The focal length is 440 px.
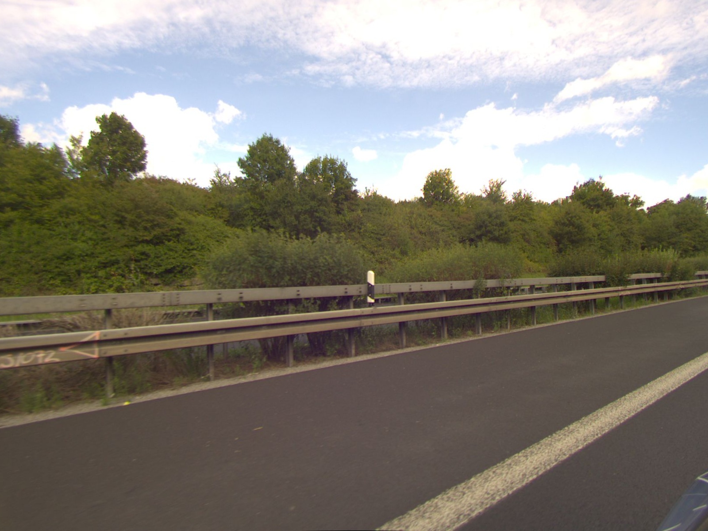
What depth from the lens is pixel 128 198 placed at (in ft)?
91.5

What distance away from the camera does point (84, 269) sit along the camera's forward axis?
89.4 ft

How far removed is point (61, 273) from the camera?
88.0ft

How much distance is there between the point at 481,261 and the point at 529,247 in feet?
154

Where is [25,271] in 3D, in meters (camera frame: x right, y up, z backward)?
(-19.01, -0.36, -25.64)

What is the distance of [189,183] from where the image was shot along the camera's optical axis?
47754 mm

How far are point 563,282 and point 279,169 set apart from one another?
28231mm

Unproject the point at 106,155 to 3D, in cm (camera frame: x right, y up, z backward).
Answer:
(-1863, 800, -3316)

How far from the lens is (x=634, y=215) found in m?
72.7

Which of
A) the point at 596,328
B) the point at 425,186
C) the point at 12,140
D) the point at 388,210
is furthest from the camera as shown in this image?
the point at 425,186

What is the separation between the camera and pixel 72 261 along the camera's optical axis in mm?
27055

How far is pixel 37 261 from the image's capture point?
84.8ft

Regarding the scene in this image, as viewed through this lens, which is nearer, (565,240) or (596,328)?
(596,328)

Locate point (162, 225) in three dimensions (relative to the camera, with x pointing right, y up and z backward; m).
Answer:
(-13.27, 2.63, -30.53)

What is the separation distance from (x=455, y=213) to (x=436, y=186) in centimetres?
456

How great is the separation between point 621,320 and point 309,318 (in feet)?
28.1

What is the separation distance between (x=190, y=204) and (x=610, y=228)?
6047 cm

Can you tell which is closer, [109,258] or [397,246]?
[109,258]

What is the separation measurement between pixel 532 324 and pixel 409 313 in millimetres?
4902

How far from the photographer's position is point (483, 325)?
36.0ft

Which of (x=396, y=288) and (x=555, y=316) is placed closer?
(x=396, y=288)

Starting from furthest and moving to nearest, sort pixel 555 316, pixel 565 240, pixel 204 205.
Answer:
1. pixel 565 240
2. pixel 204 205
3. pixel 555 316

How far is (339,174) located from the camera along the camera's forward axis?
43435mm
